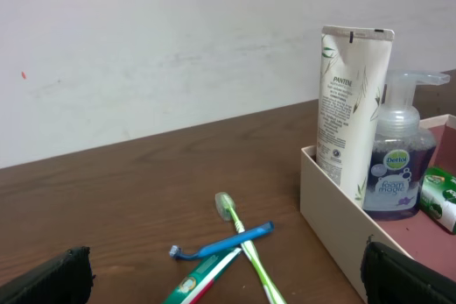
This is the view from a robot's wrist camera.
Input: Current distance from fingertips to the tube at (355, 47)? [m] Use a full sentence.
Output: The distance from the fingertips to the tube at (355, 47) is 0.206m.
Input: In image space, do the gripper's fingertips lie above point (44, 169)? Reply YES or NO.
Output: NO.
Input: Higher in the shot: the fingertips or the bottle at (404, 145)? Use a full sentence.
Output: The bottle at (404, 145) is higher in the shot.
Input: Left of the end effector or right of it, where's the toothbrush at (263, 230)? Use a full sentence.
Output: Relative to my fingers, the toothbrush at (263, 230) is on my right.
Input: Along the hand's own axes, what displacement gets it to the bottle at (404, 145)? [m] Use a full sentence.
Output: The fingertips will meet the bottle at (404, 145) after a gripper-frame move of 0.178m to the right, 0.037m down and 0.181m forward.
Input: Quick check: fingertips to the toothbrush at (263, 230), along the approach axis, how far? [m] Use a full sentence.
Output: Looking down the gripper's axis, the fingertips are behind the toothbrush at (263, 230) by 0.178m.
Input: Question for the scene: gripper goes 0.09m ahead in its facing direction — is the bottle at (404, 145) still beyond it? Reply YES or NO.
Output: YES
